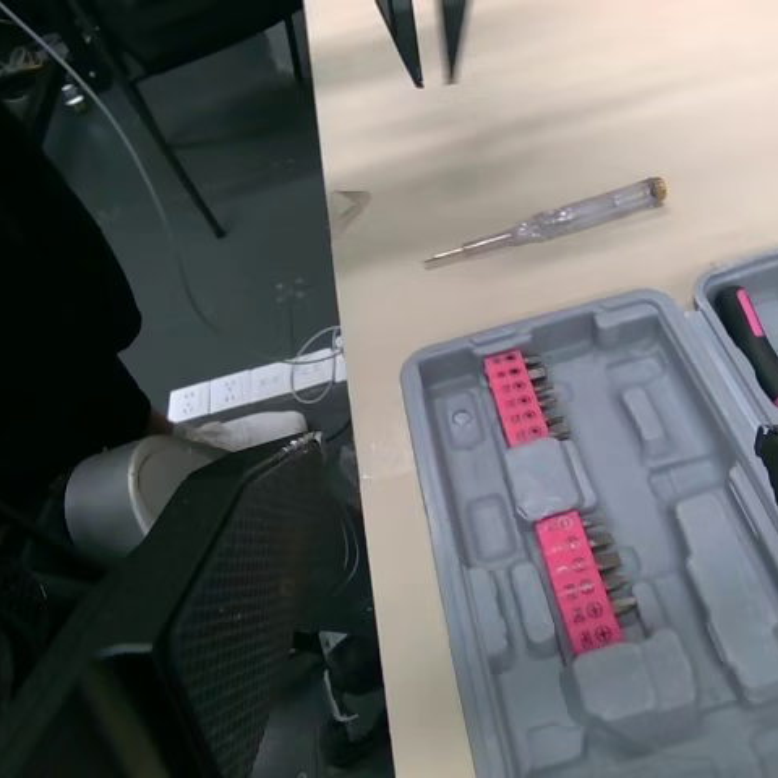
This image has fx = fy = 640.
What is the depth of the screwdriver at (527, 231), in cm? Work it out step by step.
True span: about 13.0 cm
Opposite edges: (426, 263), (667, 188)
Apparent span = sqrt((667 - 426)^2 + (263 - 188)^2) = 252 px
Depth = focal length * true span / apparent span = 640 * 13.0 / 252 = 33.0 cm
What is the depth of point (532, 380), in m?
0.26
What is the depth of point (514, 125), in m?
0.40
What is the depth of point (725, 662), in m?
0.19
